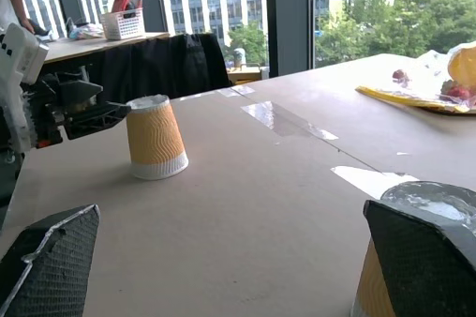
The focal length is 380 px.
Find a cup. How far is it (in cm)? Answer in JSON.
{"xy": [157, 152], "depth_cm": 43.4}
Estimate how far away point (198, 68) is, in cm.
117.5
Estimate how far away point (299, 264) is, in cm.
28.7
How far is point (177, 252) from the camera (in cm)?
32.2
